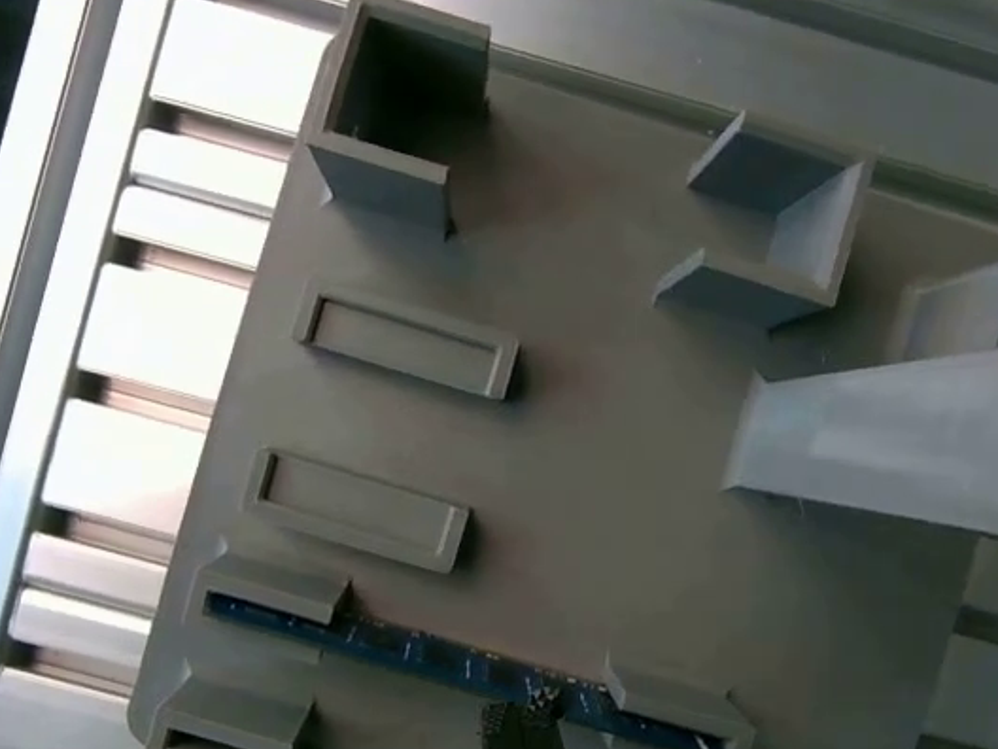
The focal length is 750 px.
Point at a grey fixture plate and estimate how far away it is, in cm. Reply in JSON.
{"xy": [607, 543], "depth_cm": 20.9}
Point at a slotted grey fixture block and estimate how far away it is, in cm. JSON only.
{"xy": [800, 184], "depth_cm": 18.6}
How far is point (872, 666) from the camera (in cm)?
21.2
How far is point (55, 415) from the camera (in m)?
0.212
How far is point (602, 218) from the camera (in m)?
0.208
